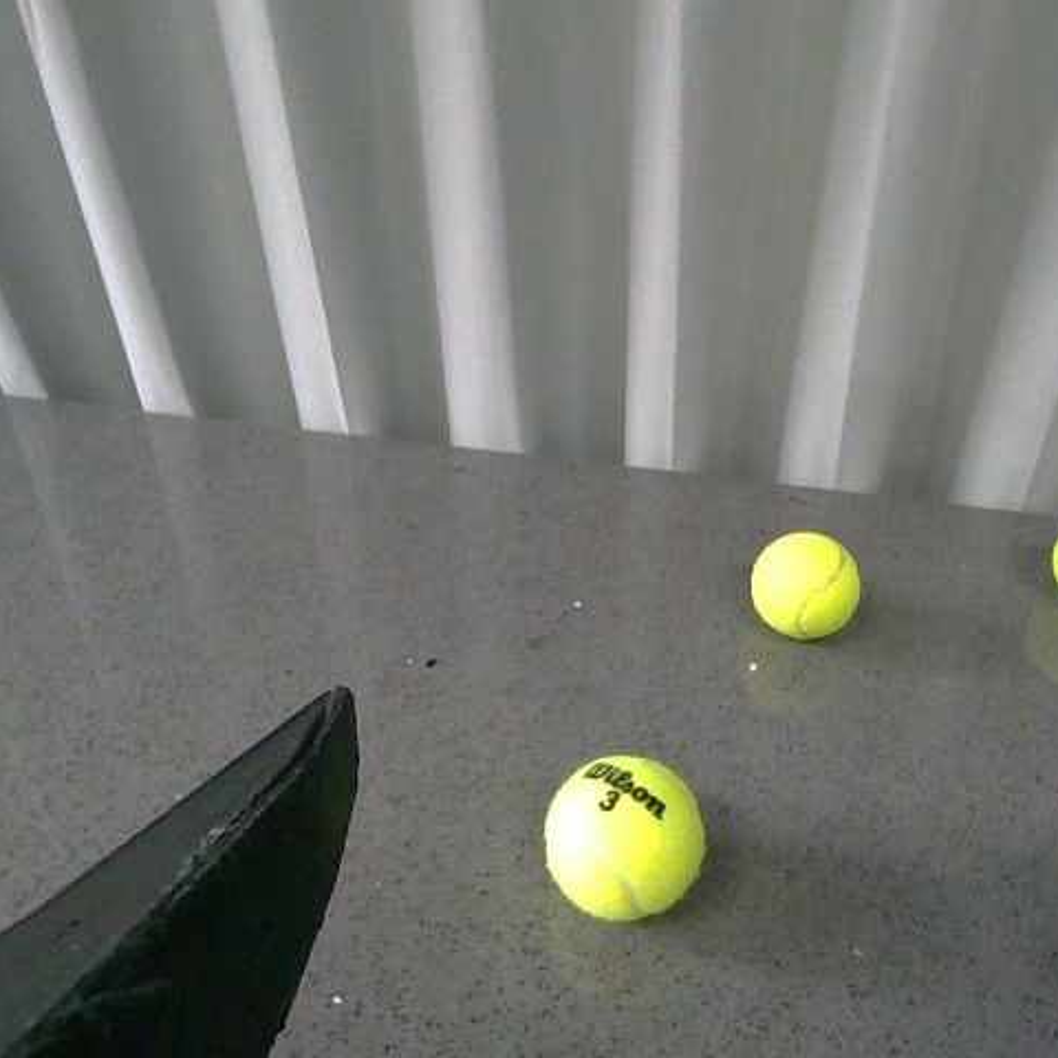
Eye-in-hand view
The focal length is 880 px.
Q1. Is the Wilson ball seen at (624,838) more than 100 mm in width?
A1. no

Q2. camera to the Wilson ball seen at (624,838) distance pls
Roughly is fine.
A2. That's 35 cm.

